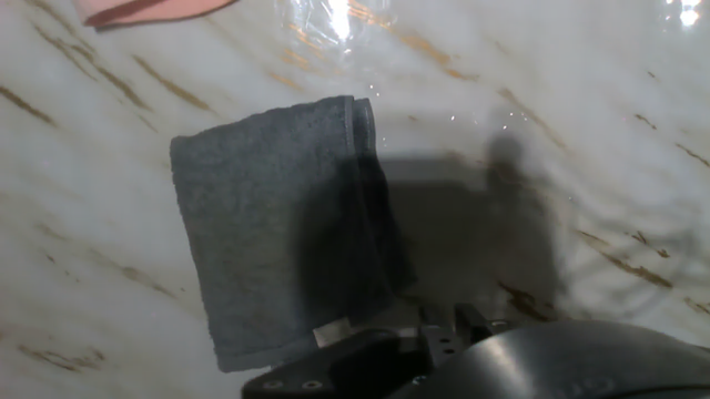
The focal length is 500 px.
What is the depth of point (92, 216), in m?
0.419
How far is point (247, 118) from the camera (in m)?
0.371
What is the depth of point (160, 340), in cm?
44.9
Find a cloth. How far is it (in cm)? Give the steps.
Location: (272, 222)
Edge pixels: (262, 113), (318, 326)
Apparent size = sqrt((318 - 262)^2 + (326 - 113)^2) = 220 px
Real size: about 17.9 cm
Distance = focal length * real size / apparent size = 500 * 17.9 / 220 = 40.7 cm
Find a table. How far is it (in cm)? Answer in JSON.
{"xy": [89, 277], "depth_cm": 43.2}
